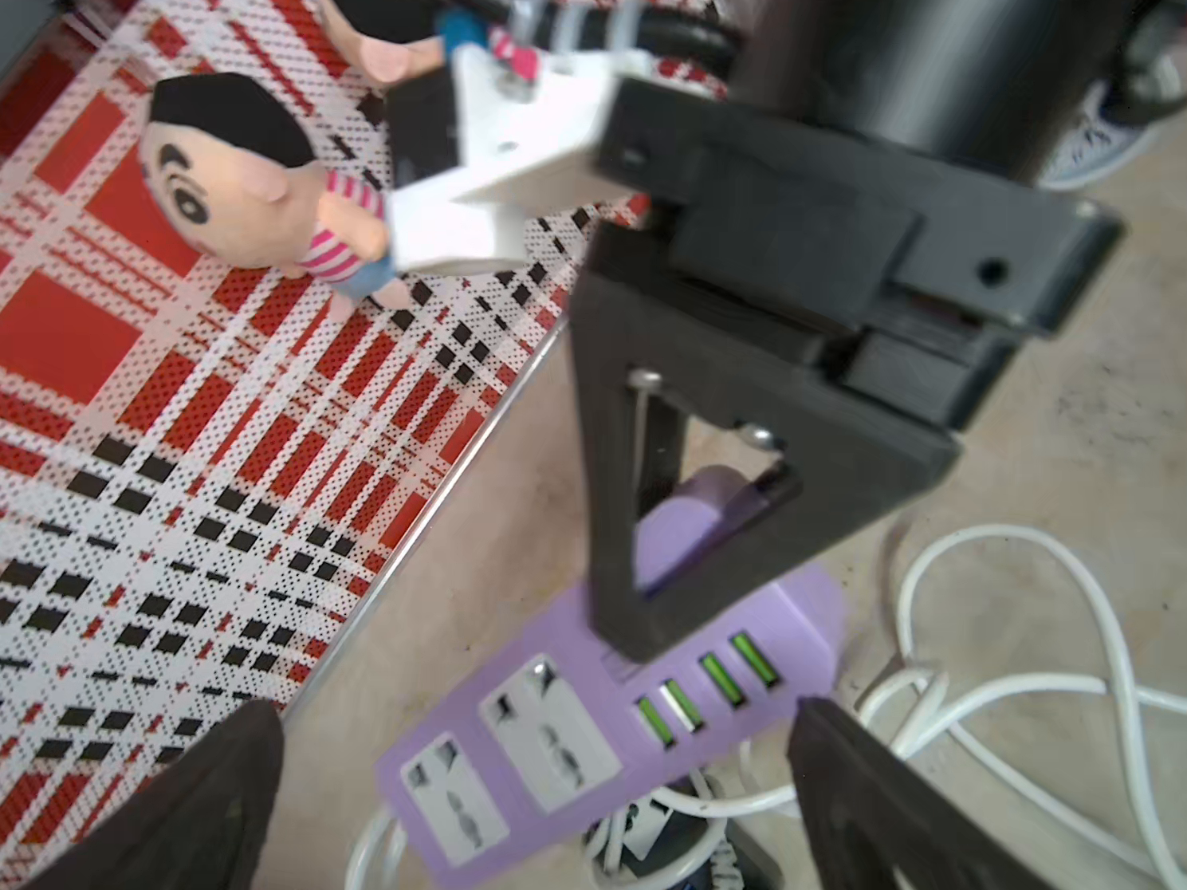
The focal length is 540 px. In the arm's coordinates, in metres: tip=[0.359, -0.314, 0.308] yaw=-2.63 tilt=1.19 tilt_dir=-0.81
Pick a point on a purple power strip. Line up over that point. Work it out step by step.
Purple power strip: pixel (483, 809)
Spot straight below the gripper: (649, 763)
Gap right in the image ≈ -0.061 m
Gap up in the image ≈ -0.006 m
Image right, in the arm's axes = (cos(yaw), sin(yaw)) = (cos(-2.63), sin(-2.63)) = (-0.872, -0.490)
Image up, in the arm's axes = (-sin(yaw), cos(yaw)) = (0.490, -0.872)
Move = gap right · image right + gap up · image up = -0.061 · (-0.872, -0.490) + (-0.006) · (0.490, -0.872) = (0.050, 0.035) m
Target = tip + move = (0.359, -0.314) + (0.050, 0.035) = (0.409, -0.279) m
Distance to move = √(0.050² + 0.035²) = 0.061 m
Lined up before the move (within 0.02 m)? 0.061 ≥ 0.02, so no
